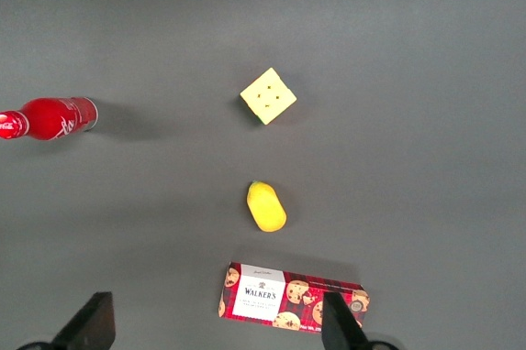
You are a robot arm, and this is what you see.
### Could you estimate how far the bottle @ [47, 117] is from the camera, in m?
0.415 metres

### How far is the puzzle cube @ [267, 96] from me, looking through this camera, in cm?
48.8 centimetres

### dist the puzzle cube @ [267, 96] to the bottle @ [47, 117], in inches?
11.0 inches

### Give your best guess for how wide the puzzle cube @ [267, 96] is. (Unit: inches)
2.3 inches

